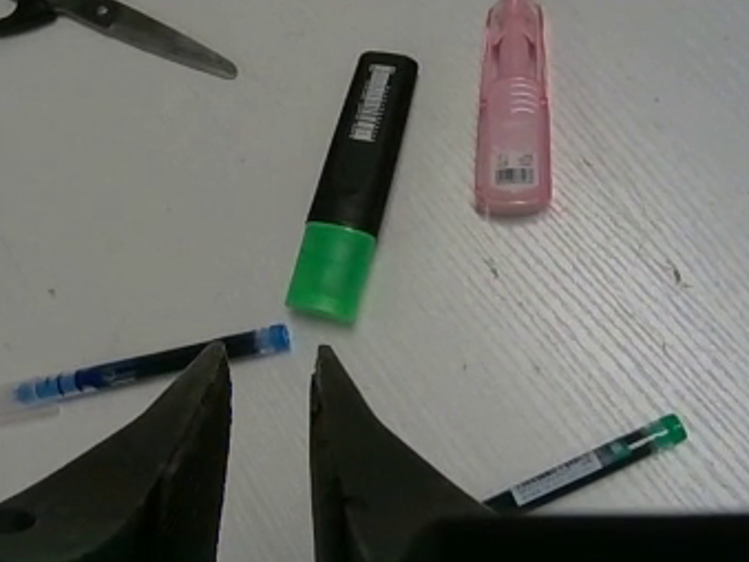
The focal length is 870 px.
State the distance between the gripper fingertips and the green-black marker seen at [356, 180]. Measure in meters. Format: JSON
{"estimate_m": 0.179}

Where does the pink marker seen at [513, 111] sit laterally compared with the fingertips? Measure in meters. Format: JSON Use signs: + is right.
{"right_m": 0.080}

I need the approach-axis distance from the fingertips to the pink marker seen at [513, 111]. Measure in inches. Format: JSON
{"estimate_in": 6.3}

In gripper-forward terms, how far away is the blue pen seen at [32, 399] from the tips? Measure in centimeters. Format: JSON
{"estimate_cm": 9.4}

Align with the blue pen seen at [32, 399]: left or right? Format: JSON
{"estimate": "left"}

